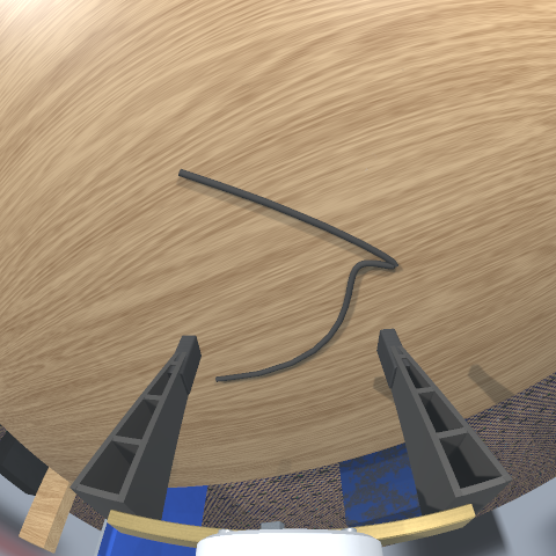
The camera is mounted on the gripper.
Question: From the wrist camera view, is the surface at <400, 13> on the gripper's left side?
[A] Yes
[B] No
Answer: B

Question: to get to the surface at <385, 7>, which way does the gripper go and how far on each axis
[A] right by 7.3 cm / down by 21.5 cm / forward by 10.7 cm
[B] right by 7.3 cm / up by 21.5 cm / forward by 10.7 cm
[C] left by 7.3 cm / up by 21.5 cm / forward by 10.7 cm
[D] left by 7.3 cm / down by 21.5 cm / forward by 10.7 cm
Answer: B

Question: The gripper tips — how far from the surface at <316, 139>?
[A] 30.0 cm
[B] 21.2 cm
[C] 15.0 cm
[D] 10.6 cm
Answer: C

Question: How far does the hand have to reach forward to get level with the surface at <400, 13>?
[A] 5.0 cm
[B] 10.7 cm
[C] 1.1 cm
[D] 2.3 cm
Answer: B

